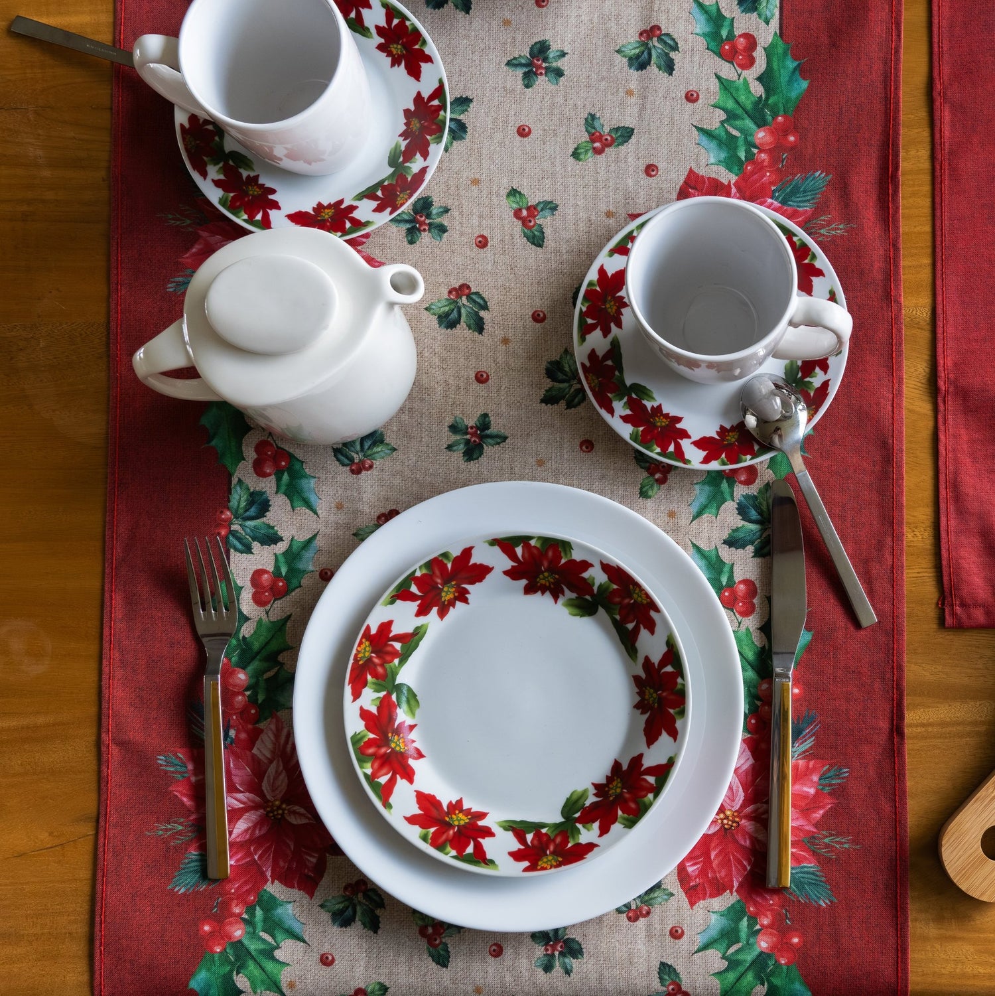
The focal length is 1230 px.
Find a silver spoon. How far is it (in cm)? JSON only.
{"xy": [787, 435], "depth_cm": 70.2}
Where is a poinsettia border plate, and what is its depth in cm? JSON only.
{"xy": [593, 638], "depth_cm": 71.0}
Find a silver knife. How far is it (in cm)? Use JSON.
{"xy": [782, 669], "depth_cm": 72.4}
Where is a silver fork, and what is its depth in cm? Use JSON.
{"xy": [216, 644], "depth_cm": 73.9}
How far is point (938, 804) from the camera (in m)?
0.733
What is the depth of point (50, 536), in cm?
76.1
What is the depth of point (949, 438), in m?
0.744
